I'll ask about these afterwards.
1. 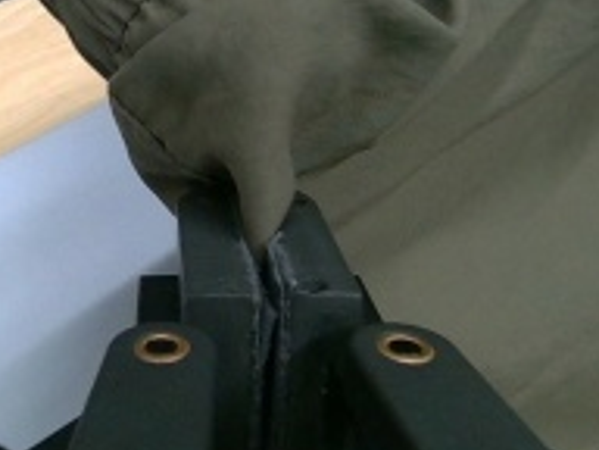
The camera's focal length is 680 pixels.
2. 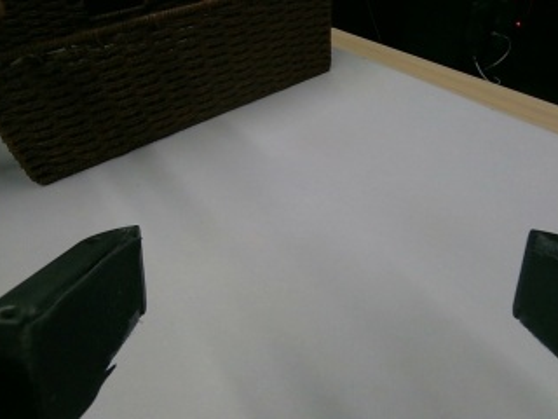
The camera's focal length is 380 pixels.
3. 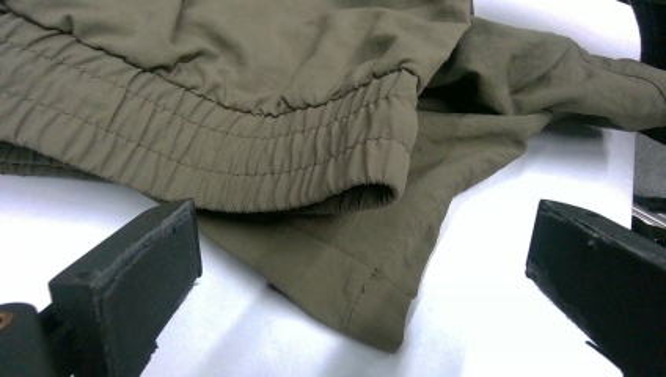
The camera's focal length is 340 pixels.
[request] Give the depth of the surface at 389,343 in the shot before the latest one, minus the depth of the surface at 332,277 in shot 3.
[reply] 10cm.
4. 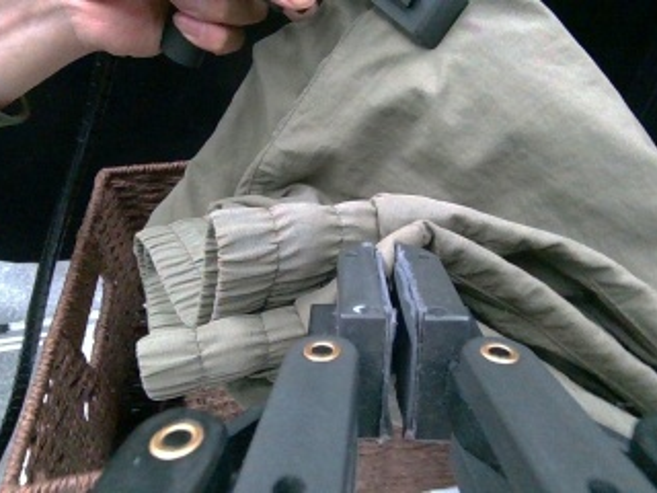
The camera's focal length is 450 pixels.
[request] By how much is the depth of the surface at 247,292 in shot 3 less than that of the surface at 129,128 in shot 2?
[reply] 26cm.
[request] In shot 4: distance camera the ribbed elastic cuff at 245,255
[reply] Around 12cm.
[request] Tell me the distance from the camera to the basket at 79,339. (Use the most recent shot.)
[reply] Around 27cm.
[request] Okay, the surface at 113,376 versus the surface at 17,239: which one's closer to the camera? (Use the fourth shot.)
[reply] The surface at 113,376.
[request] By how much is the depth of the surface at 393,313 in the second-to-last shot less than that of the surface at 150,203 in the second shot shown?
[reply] 21cm.
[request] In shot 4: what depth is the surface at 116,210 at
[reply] Around 38cm.
